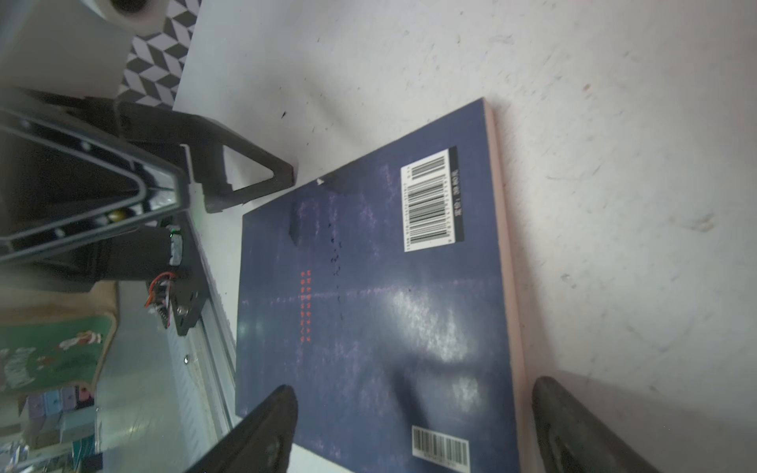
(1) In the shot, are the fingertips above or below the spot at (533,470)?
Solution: above
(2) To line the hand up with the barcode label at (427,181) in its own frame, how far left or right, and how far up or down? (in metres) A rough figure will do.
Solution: right: 0.01 metres and up: 0.06 metres
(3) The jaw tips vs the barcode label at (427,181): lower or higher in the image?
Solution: lower
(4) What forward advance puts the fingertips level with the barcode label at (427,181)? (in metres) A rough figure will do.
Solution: 0.05 metres
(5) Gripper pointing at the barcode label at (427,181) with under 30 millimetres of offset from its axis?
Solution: no
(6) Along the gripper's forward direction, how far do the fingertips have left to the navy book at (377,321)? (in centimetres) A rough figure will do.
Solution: 3 centimetres
